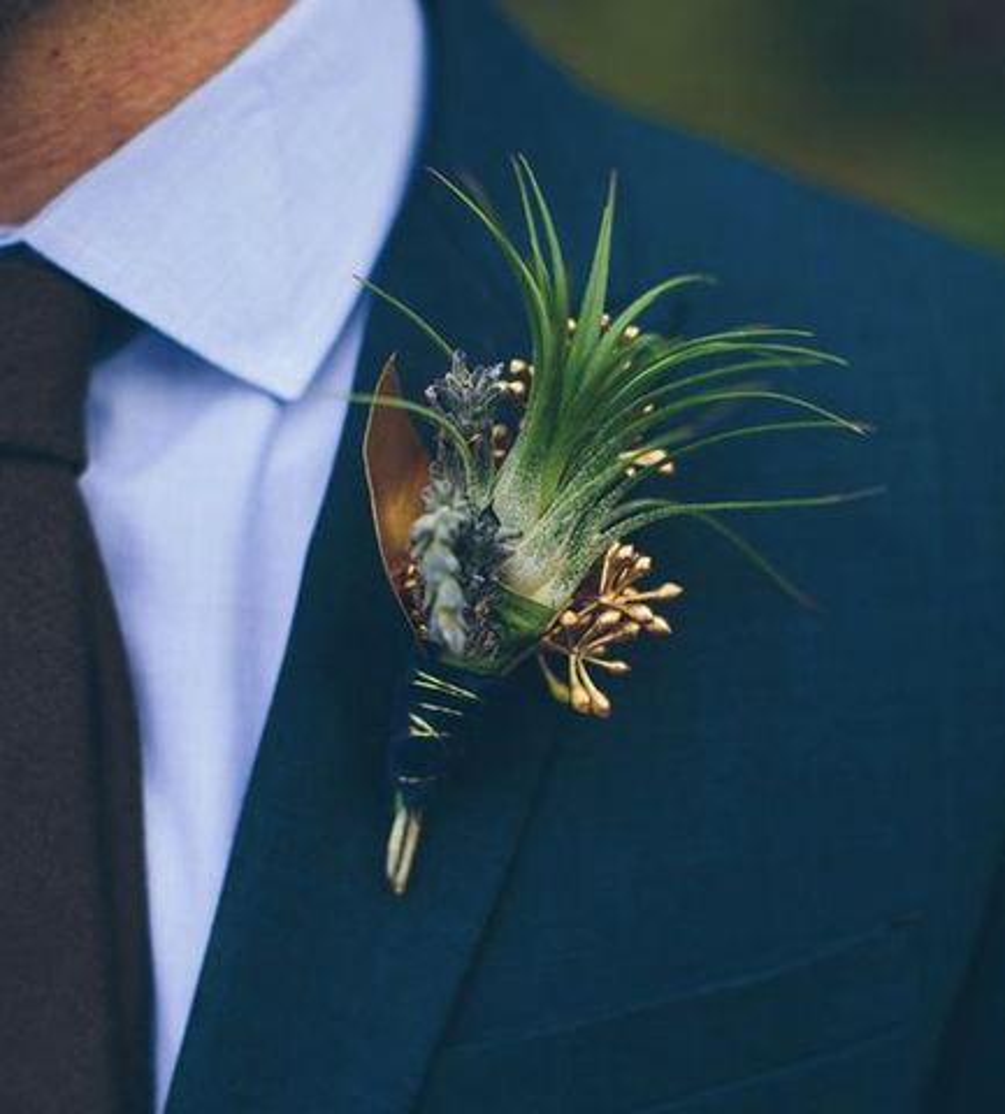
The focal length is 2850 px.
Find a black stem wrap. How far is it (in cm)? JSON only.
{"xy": [432, 727], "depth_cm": 68.6}
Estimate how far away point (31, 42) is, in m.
0.756
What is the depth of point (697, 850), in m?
0.733
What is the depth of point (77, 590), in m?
0.701
